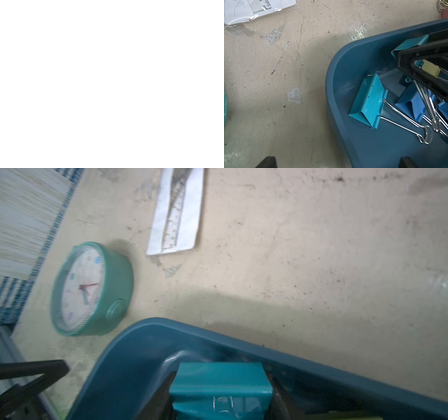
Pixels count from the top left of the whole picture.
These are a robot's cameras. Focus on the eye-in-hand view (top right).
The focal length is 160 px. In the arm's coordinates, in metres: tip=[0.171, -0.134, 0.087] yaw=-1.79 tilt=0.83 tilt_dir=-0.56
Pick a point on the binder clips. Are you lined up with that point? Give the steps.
Binder clips: at (367, 101)
Where the gripper would land if it went straight down: (318, 150)
Gap right in the picture ≈ 0.046 m
Gap up in the picture ≈ 0.045 m
Picture right, in the arm's axes = (cos(yaw), sin(yaw)) = (cos(-1.79), sin(-1.79)) = (-0.217, -0.976)
Picture up, in the arm's axes = (-sin(yaw), cos(yaw)) = (0.976, -0.217)
Move = gap right · picture right + gap up · picture up = 0.046 · (-0.217, -0.976) + 0.045 · (0.976, -0.217) = (0.034, -0.055) m
Goal = tip + move = (0.171, -0.134) + (0.034, -0.055) = (0.205, -0.189) m
Length of the move = √(0.034² + (-0.055)²) = 0.065 m
Lined up (within 0.02 m)? 0.065 ≥ 0.02, so no
